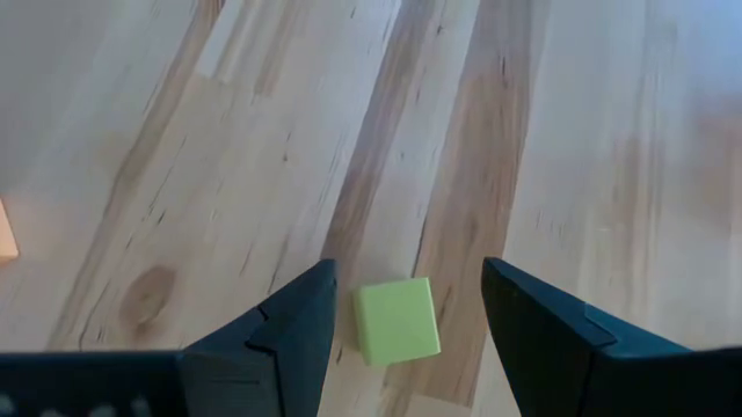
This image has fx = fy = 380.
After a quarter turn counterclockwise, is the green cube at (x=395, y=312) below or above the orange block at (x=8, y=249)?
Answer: above
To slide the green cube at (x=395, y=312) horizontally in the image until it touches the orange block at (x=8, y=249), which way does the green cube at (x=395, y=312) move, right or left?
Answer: left
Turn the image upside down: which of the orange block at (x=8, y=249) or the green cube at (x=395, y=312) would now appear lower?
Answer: the orange block
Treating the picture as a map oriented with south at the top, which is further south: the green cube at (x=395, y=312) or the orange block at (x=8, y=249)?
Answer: the orange block
